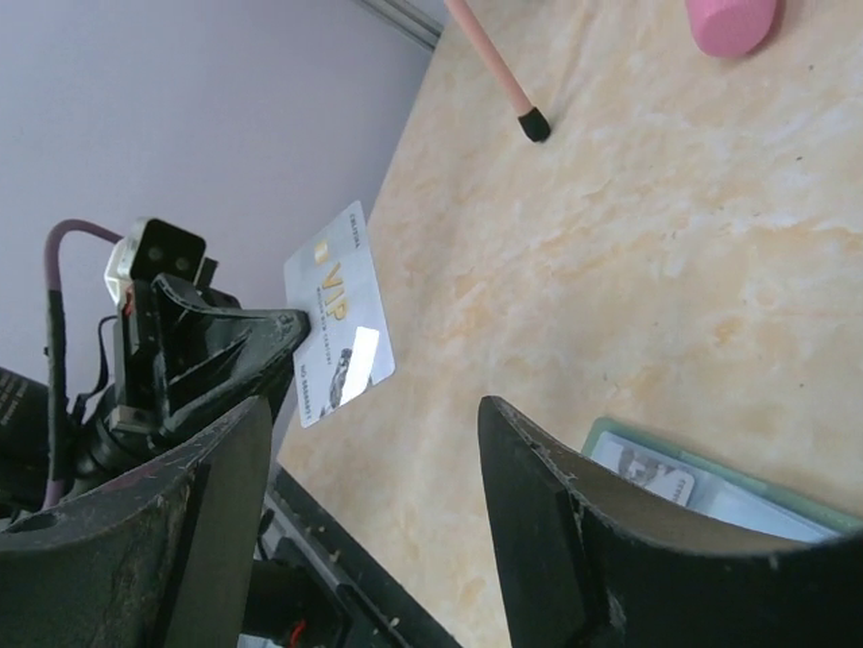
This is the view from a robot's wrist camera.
Gripper needs to go left or right to reach the pale credit card at (344, 357)? Format: JSON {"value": "left"}
